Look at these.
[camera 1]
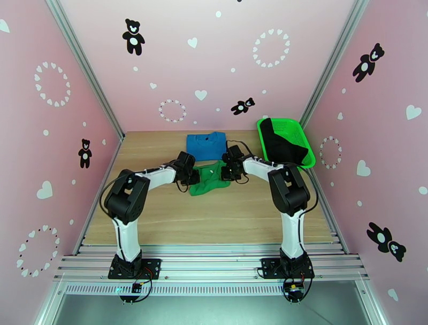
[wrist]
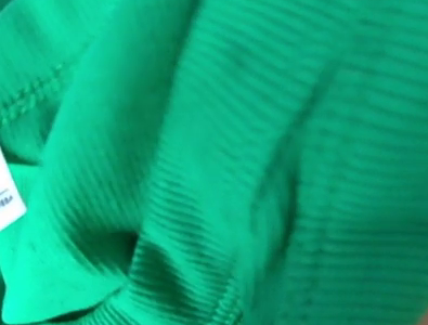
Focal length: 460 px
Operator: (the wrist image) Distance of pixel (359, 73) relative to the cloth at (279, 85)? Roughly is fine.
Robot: 13 millimeters
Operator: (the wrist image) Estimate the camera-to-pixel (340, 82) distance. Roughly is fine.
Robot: 65 millimeters
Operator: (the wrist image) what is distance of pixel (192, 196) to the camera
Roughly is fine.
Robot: 84 millimeters
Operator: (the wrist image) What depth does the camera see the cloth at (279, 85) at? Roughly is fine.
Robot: 69 millimeters
